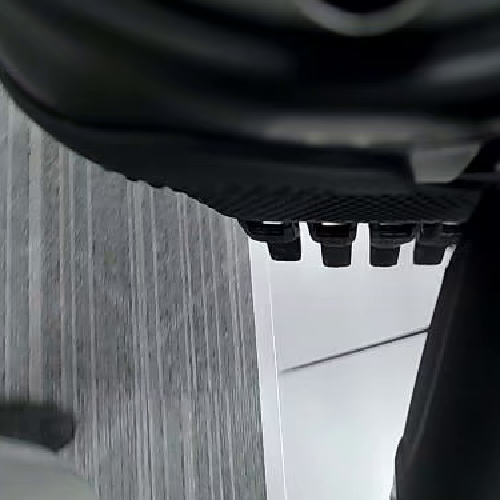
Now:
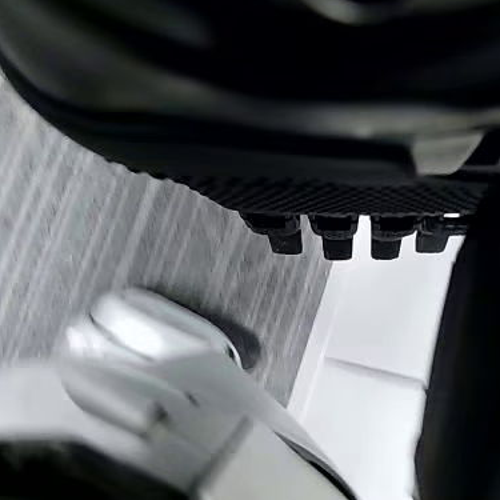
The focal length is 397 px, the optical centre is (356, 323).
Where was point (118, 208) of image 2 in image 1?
[6, 307]
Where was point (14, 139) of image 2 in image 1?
out of view
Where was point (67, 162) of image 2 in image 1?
out of view
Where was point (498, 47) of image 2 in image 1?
on the gripper
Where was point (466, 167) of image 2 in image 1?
on the gripper
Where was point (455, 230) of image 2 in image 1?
on the gripper
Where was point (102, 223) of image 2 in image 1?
out of view
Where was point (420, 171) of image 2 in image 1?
on the gripper
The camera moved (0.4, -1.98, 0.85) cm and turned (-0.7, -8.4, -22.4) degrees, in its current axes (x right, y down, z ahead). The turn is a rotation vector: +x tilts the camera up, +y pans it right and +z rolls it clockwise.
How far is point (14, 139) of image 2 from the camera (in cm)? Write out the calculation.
In image 1: out of view, so can't triangulate
Estimated depth ≈ 48.0 cm
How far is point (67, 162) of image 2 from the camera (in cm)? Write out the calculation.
In image 1: out of view, so can't triangulate
Estimated depth ≈ 50.4 cm
